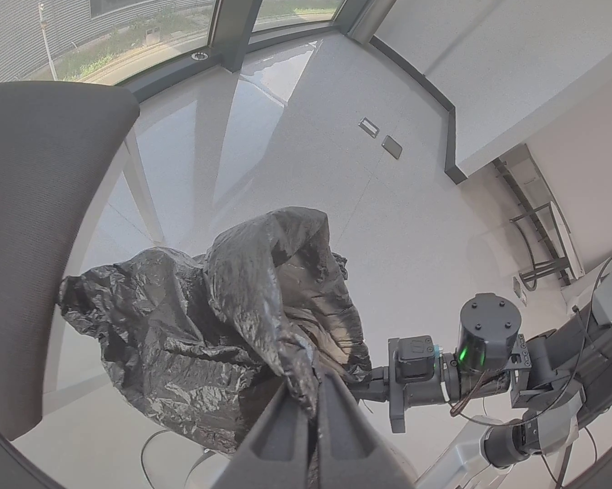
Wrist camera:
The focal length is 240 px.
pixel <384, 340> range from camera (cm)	76.3
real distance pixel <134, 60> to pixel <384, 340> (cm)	133.6
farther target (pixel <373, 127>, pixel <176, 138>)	pixel <373, 127>
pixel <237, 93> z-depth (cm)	87.1
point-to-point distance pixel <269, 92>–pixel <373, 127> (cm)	59.5
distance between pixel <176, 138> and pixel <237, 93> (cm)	36.5
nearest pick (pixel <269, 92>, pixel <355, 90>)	pixel <269, 92>
